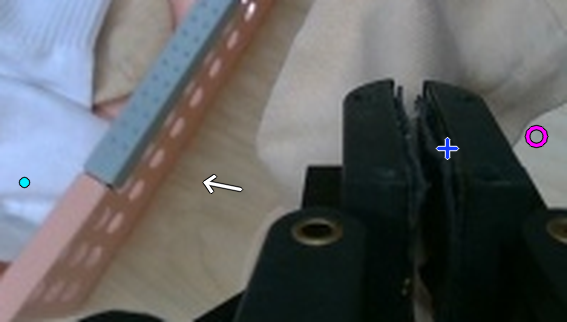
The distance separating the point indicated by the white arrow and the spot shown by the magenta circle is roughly 5.9 inches.
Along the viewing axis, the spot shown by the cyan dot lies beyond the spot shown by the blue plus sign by 7.6 inches.
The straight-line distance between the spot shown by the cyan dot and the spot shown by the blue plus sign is 9.2 inches.
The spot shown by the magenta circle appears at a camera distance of 10.7 inches.
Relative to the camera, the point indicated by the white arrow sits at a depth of 11.2 inches.
